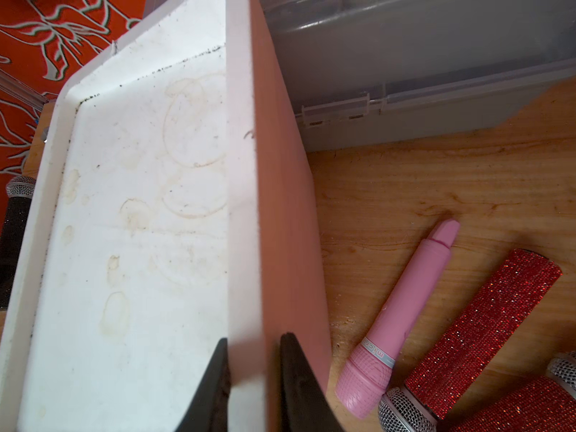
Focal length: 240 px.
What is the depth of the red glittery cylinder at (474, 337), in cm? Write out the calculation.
True span: about 18.1 cm
Edge pixels: (421, 402), (541, 256)
Span in the image = sqrt((541 - 421)^2 + (402 - 256)^2) = 189 px
Depth = focal length * true span / span in the image = 240 * 18.1 / 189 = 23.0 cm
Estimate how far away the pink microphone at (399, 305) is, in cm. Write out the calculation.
True span: about 22.6 cm
Edge pixels: (349, 410), (440, 222)
Span in the image = sqrt((440 - 349)^2 + (410 - 222)^2) = 209 px
Depth = focal length * true span / span in the image = 240 * 22.6 / 209 = 26.0 cm
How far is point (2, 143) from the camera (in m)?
0.65
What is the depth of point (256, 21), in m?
0.12
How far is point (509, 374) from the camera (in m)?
0.25
